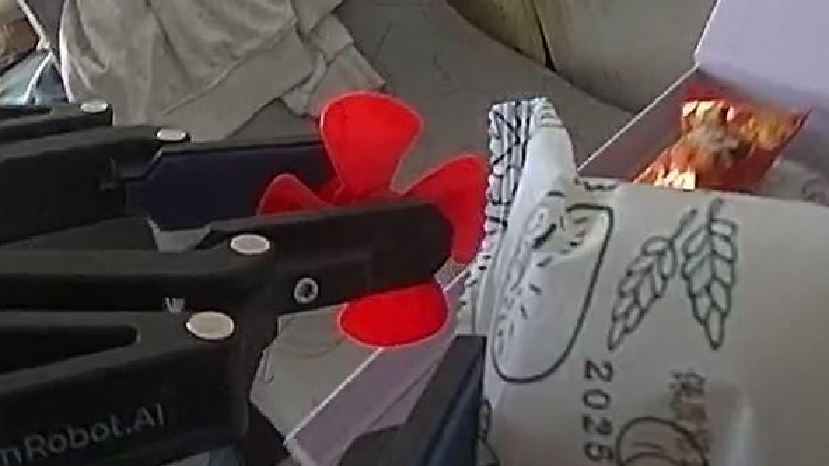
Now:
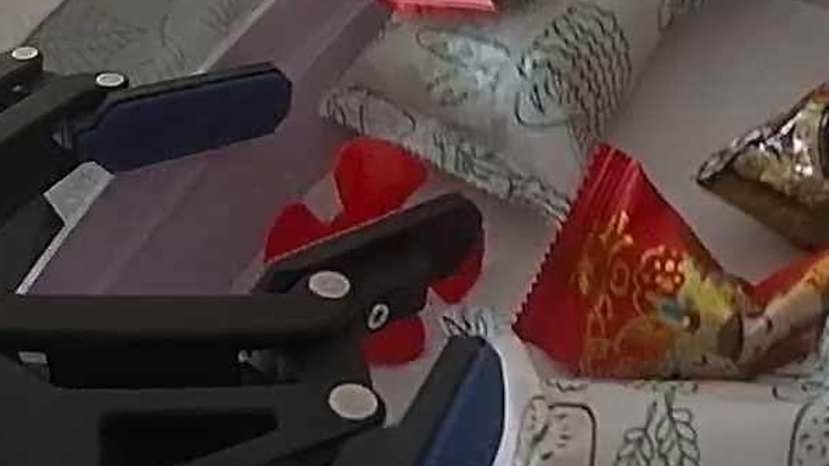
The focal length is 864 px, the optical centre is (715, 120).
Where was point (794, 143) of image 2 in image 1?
out of view
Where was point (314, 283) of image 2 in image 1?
moved
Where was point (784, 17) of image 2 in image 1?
out of view
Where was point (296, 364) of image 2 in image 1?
moved
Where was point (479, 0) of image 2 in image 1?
hidden
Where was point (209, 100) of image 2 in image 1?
moved
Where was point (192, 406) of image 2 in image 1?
on the gripper
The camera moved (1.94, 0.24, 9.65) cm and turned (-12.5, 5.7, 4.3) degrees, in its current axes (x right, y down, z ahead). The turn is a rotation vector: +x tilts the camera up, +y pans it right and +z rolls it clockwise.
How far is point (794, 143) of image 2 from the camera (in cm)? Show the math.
Match in image 1: out of view, so can't triangulate
Depth by eye ≈ 18.3 cm
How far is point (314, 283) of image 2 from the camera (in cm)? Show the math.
Match in image 1: it moved, so can't triangulate
Depth by eye ≈ 13.0 cm
